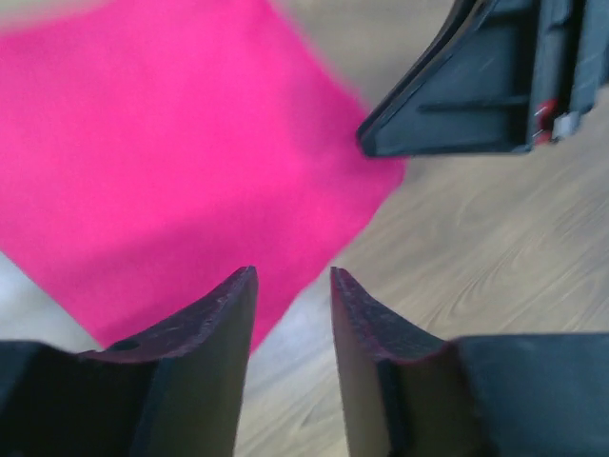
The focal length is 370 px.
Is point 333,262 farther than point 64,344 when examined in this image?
Yes

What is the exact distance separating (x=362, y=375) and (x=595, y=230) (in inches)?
18.98

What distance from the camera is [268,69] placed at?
0.26 meters

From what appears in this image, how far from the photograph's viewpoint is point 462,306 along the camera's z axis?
323mm

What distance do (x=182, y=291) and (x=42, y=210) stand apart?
8.2cm

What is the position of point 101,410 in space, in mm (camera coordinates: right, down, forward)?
(-25, 22, 45)

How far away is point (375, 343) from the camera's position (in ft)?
0.24

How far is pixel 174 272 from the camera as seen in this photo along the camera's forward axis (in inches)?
8.42

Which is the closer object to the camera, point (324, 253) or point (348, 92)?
point (324, 253)

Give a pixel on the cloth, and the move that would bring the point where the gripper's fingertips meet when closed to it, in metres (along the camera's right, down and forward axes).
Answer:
[171, 151], offset (-0.074, -0.064, 0.069)

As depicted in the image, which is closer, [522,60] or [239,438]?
[522,60]

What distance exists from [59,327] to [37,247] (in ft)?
0.14

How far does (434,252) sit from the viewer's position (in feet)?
1.03

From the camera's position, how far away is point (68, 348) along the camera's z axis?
19.4cm

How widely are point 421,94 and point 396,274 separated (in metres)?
0.15

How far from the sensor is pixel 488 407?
30 mm

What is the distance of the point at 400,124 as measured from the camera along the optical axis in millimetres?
187

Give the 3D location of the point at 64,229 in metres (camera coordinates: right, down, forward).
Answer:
(-0.126, -0.002, 0.192)
